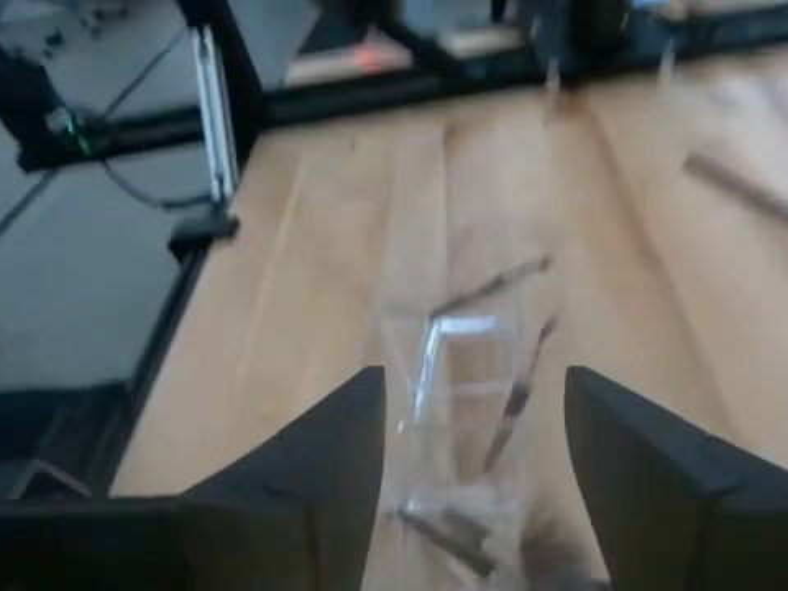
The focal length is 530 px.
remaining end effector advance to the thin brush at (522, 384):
16.5 centimeters
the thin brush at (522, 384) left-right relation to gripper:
right
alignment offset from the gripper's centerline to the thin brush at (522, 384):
right by 4.1 centimeters and down by 9.3 centimeters
